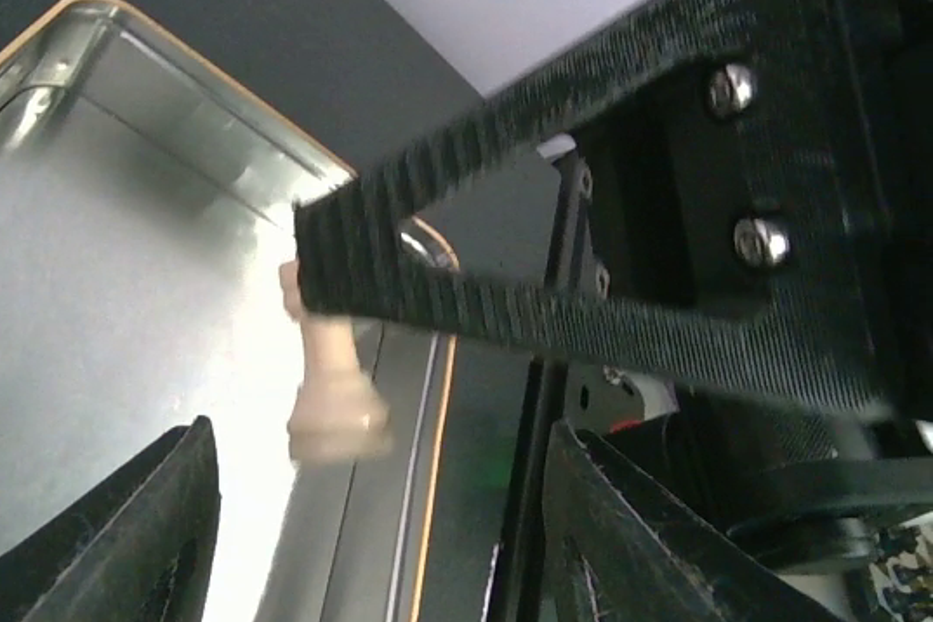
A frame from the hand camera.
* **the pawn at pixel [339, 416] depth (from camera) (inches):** 4
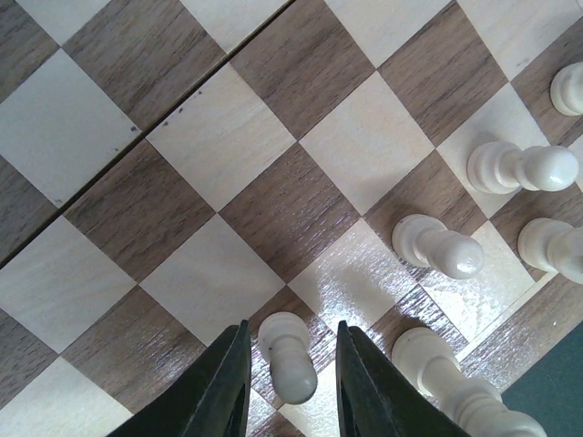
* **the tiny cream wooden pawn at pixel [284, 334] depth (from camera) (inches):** 4
